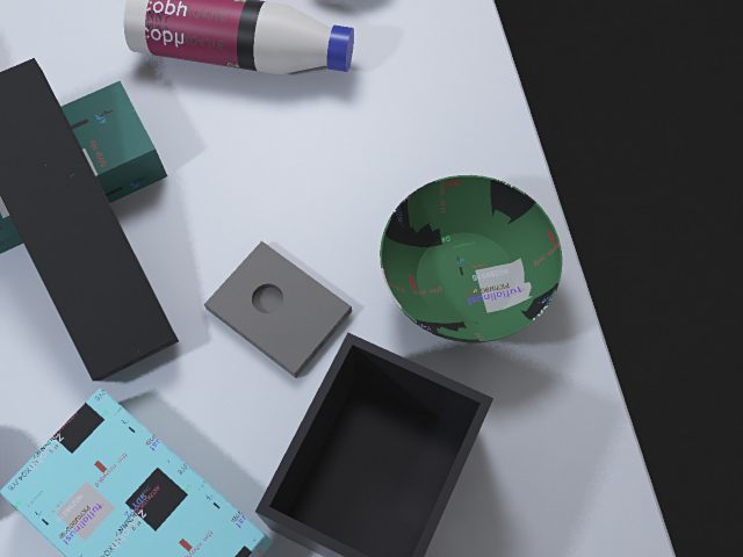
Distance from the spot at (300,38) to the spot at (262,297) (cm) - 17.7 centimetres
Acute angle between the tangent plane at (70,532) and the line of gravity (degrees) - 90°
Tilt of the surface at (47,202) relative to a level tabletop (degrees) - 18°
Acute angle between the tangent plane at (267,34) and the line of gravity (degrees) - 59°
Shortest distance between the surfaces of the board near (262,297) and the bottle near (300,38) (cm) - 12.4 centimetres
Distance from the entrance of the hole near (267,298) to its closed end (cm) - 0.6 centimetres
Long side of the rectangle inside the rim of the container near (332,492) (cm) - 9.5 centimetres
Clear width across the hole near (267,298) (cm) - 2.0 centimetres
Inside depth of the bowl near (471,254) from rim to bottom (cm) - 3.4 centimetres
